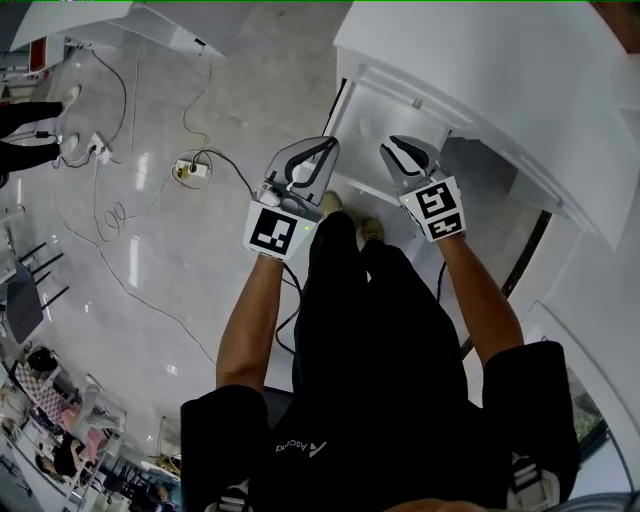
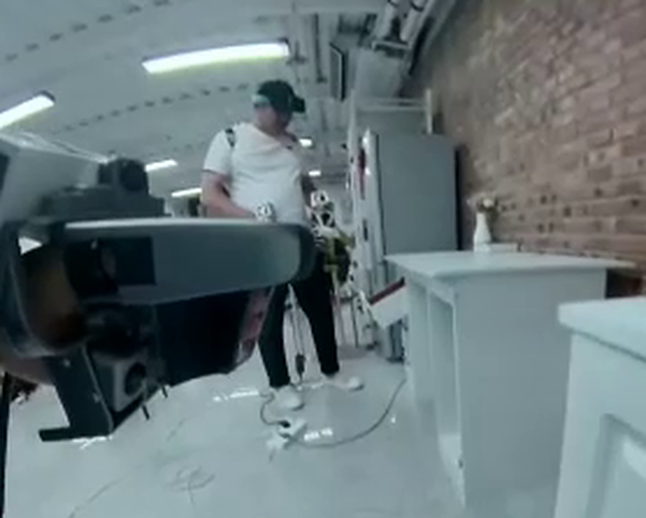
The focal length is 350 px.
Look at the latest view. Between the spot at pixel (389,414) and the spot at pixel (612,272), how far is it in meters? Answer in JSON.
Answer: {"estimate_m": 1.18}
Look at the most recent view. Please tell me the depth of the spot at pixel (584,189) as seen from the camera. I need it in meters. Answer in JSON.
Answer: {"estimate_m": 1.03}
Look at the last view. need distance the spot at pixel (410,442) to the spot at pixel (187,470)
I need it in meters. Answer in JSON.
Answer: {"estimate_m": 0.96}
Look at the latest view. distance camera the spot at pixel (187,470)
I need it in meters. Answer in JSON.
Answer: {"estimate_m": 1.39}
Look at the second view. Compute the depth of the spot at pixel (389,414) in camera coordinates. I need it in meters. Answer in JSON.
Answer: {"estimate_m": 1.56}
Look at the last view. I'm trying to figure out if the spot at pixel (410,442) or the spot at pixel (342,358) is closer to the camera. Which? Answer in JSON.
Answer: {"estimate": "spot at pixel (410,442)"}
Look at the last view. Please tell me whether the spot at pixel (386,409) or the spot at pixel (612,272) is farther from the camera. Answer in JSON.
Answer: {"estimate": "spot at pixel (386,409)"}
